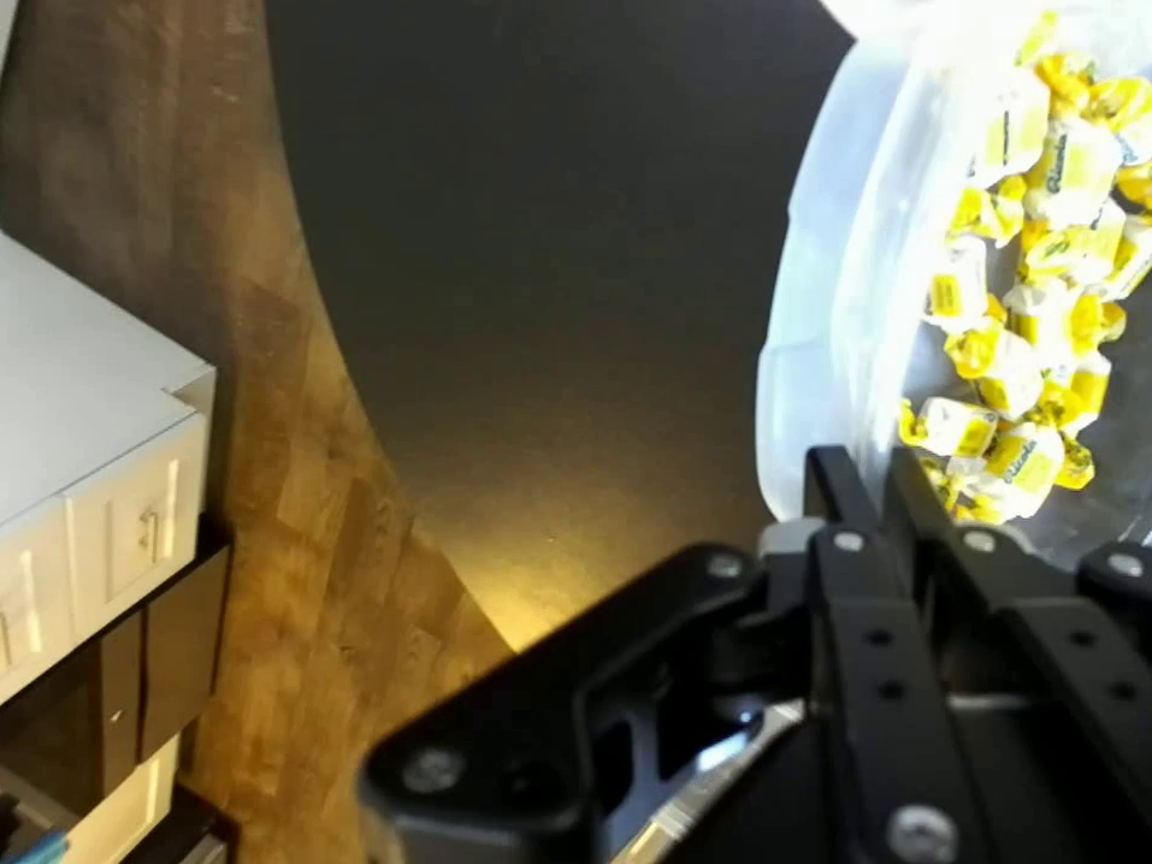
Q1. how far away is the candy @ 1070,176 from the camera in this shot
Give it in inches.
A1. 8.2 inches

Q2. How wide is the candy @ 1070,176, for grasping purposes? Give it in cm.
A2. 1.9 centimetres

